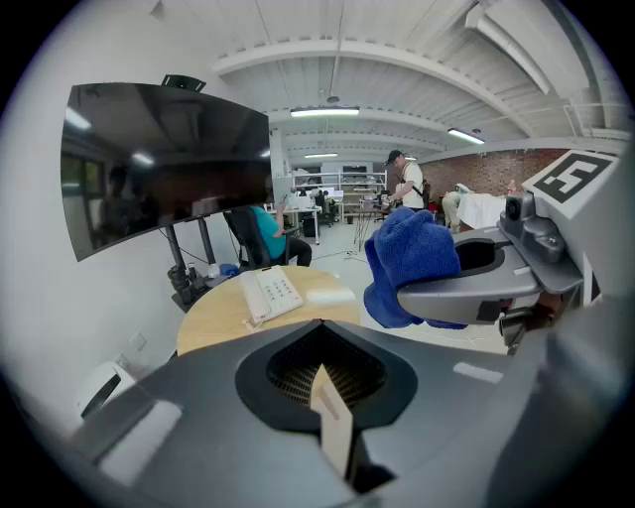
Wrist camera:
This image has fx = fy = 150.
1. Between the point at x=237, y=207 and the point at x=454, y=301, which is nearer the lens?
the point at x=454, y=301
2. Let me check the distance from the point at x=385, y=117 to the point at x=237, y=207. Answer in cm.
approximately 347cm
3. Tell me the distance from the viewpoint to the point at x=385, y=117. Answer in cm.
approximately 237cm
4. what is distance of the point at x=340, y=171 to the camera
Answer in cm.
approximately 458cm
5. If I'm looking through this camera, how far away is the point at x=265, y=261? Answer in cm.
approximately 133cm
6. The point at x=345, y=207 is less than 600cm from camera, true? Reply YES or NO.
YES
